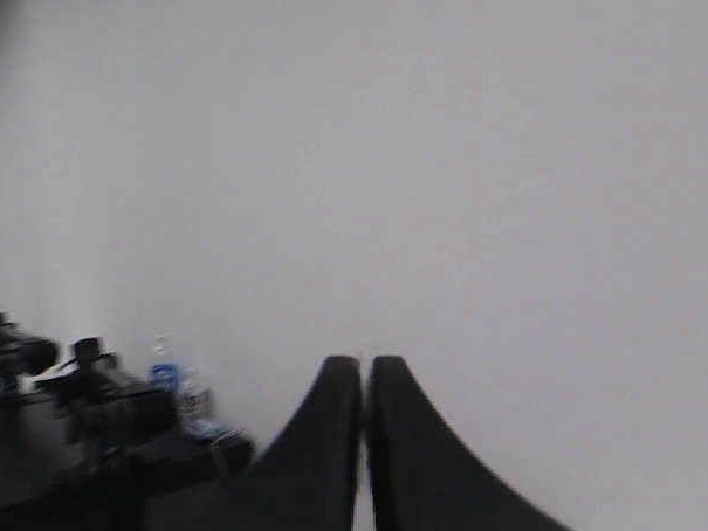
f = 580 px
Relative to the camera, is pixel (213,200) nearer than pixel (287,38)? Write 1 for yes and 0 for no.
0
Relative to the camera, is pixel (595,0) nearer than pixel (97,253)? Write 1 for yes and 0 for no.
1
Relative to the camera, is pixel (108,204) nearer than pixel (172,282)? Write 1 for yes and 0 for no.
0
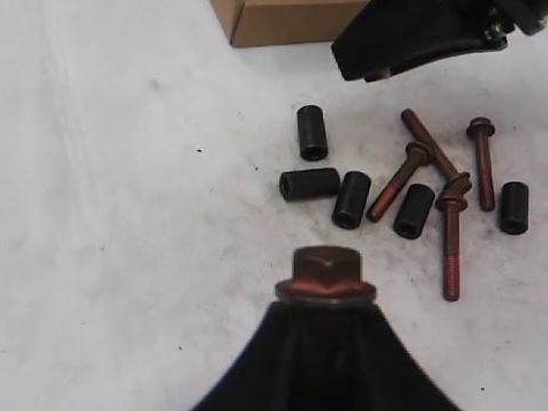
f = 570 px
Relative to the camera, is pixel (382,373) nearer than pixel (450,321)? Write 1 for yes and 0 for no.
1
Relative to the camera, is pixel (249,297) nearer than pixel (250,111)? Write 1 for yes and 0 for no.
1
Relative to the camera, is pixel (261,62) nearer than pixel (270,187)? Write 1 for yes and 0 for no.
0
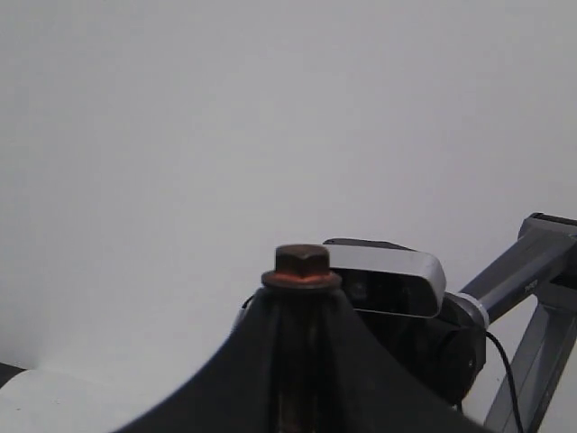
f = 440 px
Relative to the camera, is pixel (13,302) nearer than pixel (467,64)? Write 1 for yes and 0 for no.
0
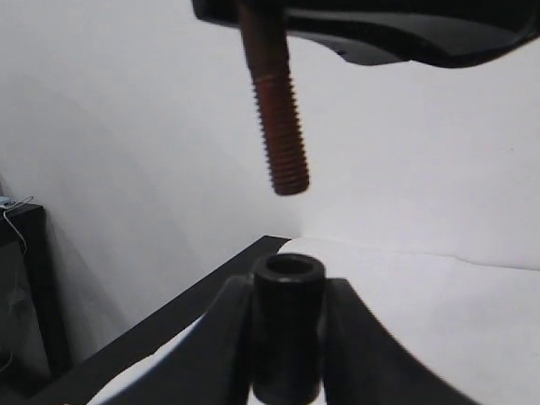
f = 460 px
Relative to the camera, is pixel (123,279) nearer than pixel (18,313)? Write 1 for yes and 0 for no.
1
